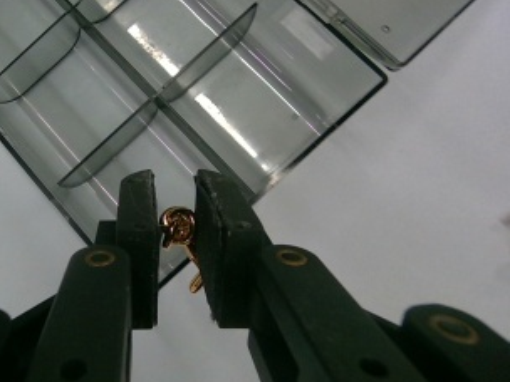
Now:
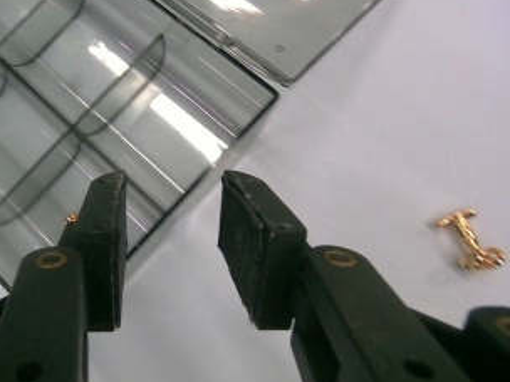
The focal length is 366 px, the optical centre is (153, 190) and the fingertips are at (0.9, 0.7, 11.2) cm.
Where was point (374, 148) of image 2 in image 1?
[457, 140]
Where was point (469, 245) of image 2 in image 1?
out of view
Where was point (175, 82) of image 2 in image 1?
[259, 54]
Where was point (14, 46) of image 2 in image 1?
[92, 0]
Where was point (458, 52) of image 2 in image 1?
out of view
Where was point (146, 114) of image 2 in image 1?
[225, 85]
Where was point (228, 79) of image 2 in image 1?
[318, 56]
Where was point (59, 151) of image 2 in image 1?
[136, 119]
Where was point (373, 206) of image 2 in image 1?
[448, 200]
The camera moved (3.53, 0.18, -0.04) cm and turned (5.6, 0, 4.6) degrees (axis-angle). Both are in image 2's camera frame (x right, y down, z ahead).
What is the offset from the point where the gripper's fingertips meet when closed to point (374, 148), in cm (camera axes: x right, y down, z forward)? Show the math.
Same point in image 1: (457, 140)
Lens distortion: small
Corrected for the turn = (457, 140) rotated by (-5.6, 0, -4.6) degrees = (450, 152)
Disparity in x = 450 - 374 = 76 px
Pixels from centre = 450 - 153 = 297 px
Depth = (focal length * move right - pixels from centre * move ahead) / disparity = (366 * 3.53 - 297 * (-0.04)) / 76 = (1291.98 - (-11.88)) / 76 = 1303.86 / 76 = 17.2 cm
Right of the camera = (x - centre x) * depth / focal length = (374 - 153) * 17.2 / 366 = 10.4 cm
Down from the camera = (y - centre y) * depth / focal length = (148 - 190) * 17.2 / 366 = -2.0 cm
From the fingertips = (right, down, depth) - fingertips = (10.4, -2.0, 17.2) - (0.9, 0.7, 11.2) = (9.5, -2.7, 6.0) cm
Would the fingertips close on that exact spot? no
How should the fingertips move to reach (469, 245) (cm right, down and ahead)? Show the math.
Same point in image 1: out of view, so can't triangulate
Depth by eye ≈ 15.2 cm
Right of the camera ≈ 13.3 cm
Down from the camera ≈ 2.3 cm
From the fingertips = (right, down, depth) - fingertips = (13.3, 2.3, 15.2) - (0.9, 0.7, 11.2) = (12.4, 1.6, 4.0) cm
Would the fingertips close on that exact spot? no
